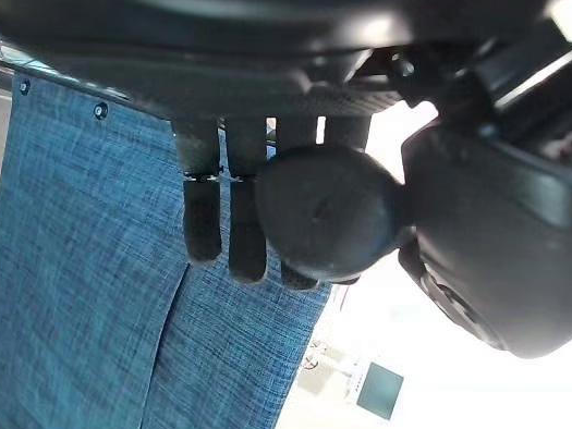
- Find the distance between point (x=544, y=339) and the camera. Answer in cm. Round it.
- 7 cm.
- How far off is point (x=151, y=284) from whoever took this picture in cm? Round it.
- 30 cm.
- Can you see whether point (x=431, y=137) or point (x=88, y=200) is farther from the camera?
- Point (x=88, y=200).
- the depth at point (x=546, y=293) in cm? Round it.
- 6 cm.
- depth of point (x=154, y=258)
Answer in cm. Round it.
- 30 cm.
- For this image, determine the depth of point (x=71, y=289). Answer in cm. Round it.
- 34 cm.
